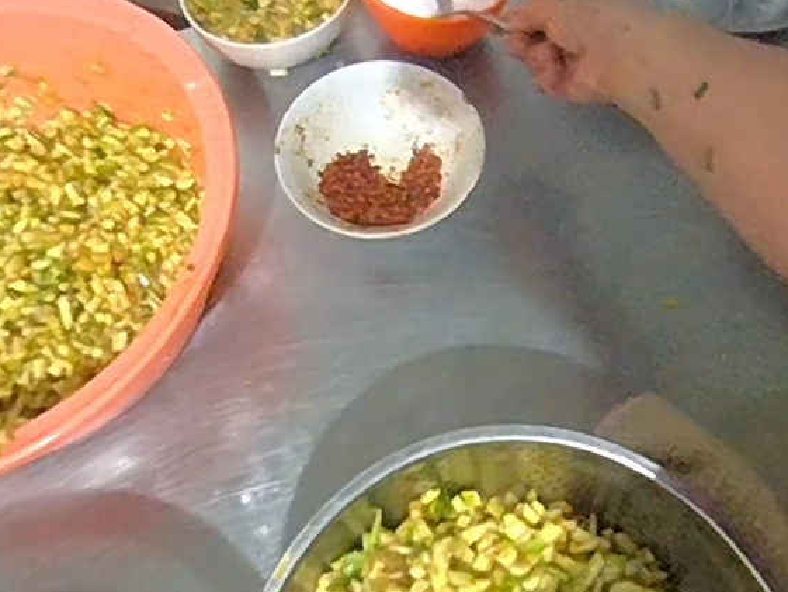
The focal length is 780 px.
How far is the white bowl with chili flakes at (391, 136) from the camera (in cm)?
56.9
